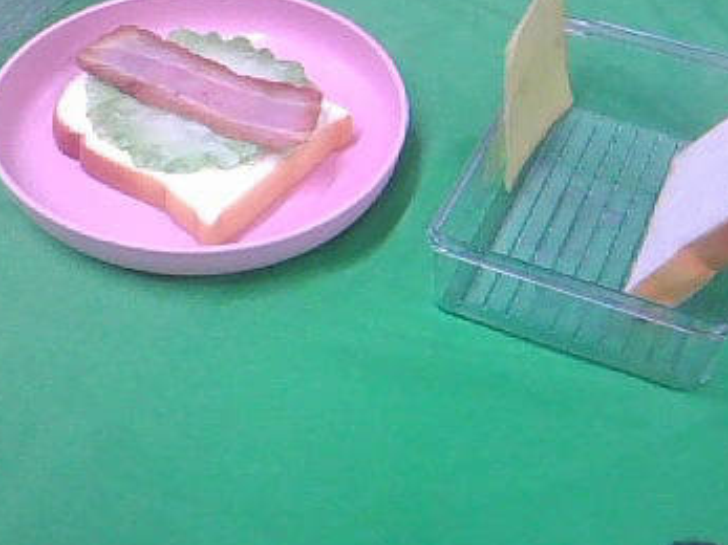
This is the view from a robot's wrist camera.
Input: Could you tell me the width of the sandwich at 200,124? Use inches. Tell me briefly.
Output: My estimate is 5.1 inches.
